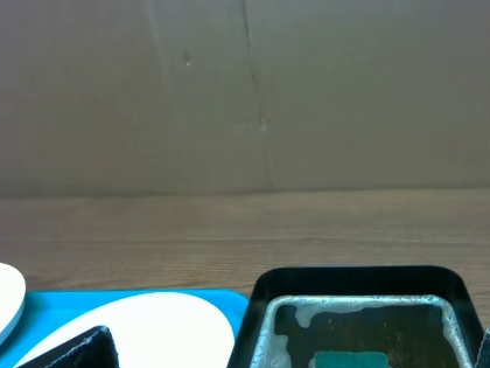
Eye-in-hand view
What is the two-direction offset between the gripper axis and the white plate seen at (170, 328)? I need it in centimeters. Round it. left: 12 cm; down: 18 cm
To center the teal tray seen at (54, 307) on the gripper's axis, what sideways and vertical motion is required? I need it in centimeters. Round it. left: 27 cm; down: 20 cm
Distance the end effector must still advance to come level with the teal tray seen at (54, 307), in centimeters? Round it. 25 cm
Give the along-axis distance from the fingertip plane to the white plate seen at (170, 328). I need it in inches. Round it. 8 in
